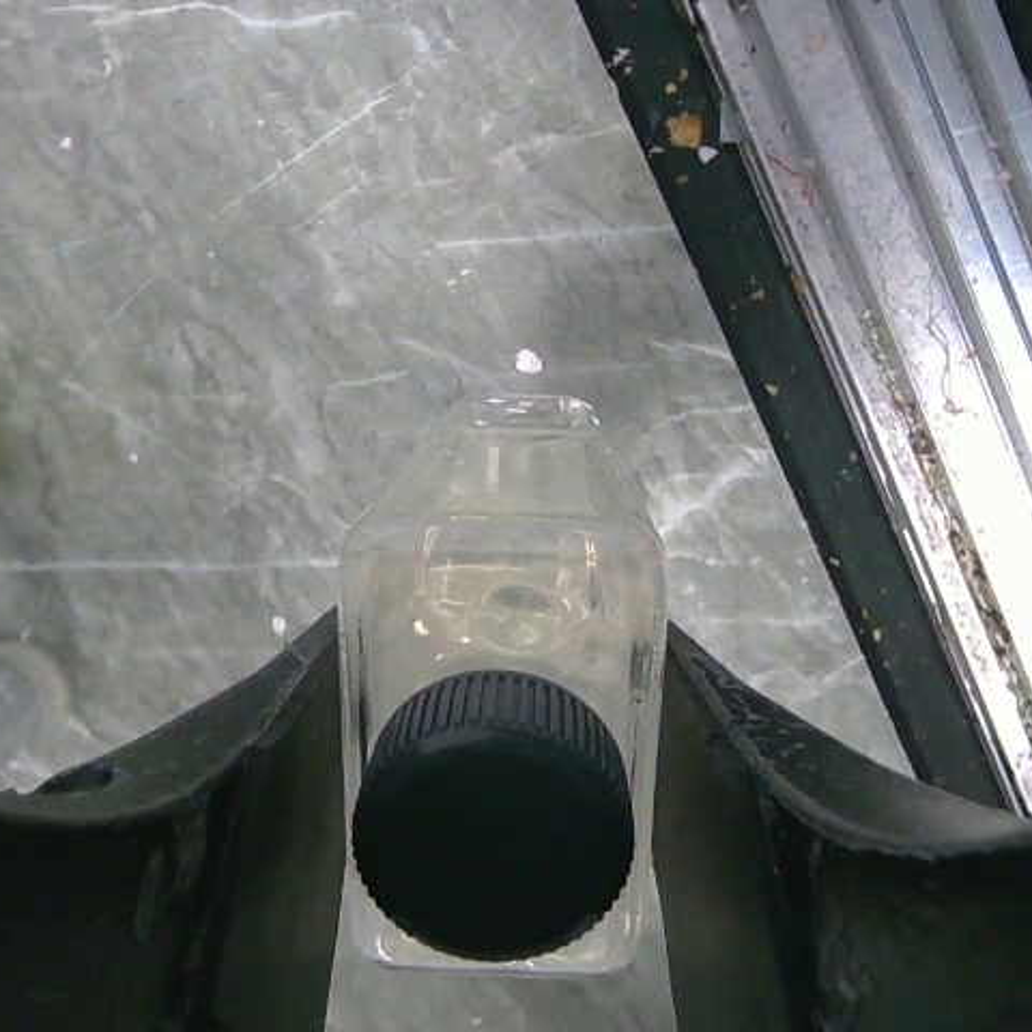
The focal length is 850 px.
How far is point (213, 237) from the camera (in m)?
0.35
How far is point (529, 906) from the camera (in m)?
0.10
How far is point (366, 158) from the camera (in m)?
0.33
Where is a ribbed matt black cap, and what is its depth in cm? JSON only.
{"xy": [495, 826], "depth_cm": 10.3}
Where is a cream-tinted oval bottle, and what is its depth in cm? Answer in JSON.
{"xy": [504, 575], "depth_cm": 12.7}
